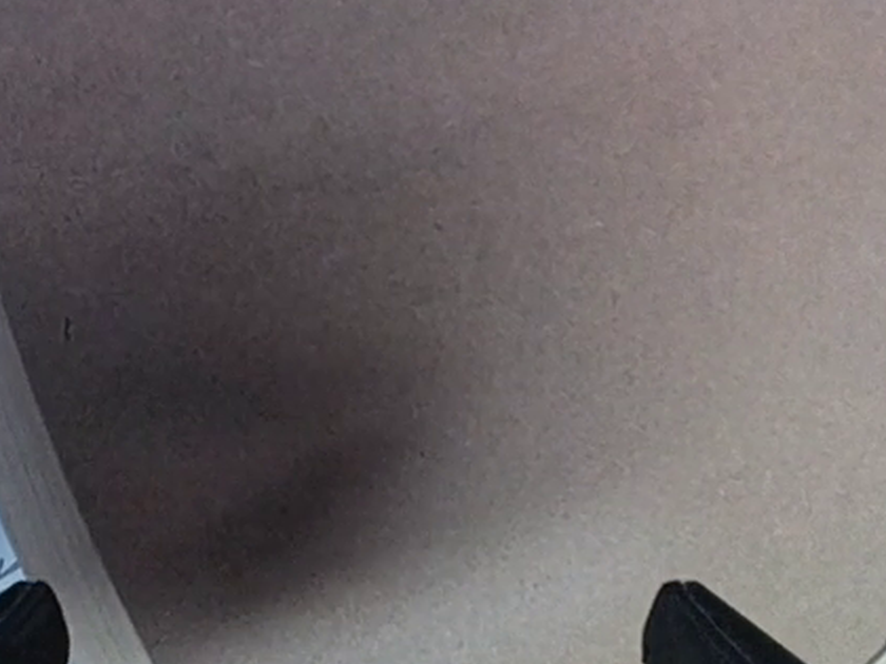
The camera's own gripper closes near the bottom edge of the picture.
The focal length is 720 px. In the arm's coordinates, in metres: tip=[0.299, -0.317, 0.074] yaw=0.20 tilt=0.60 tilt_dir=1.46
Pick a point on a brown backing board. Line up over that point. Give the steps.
Brown backing board: pixel (494, 178)
Going straight down, the gripper lands at: (306, 542)
Error right in the picture ≈ 0.043 m
Error up in the picture ≈ 0.080 m
Picture right, in the arm's axes = (cos(yaw), sin(yaw)) = (cos(0.20), sin(0.20)) = (0.980, 0.199)
Picture up, in the arm's axes = (-sin(yaw), cos(yaw)) = (-0.199, 0.980)
Move = error right * picture right + error up * picture up = 0.043 * (0.980, 0.199) + 0.080 * (-0.199, 0.980) = (0.026, 0.087) m
Target = tip + move = (0.299, -0.317) + (0.026, 0.087) = (0.325, -0.230) m
Length of the move = sqrt(0.026^2 + 0.087^2) = 0.091 m
Lined up to begin with (within 0.02 m)? 0.091 >= 0.02, so no
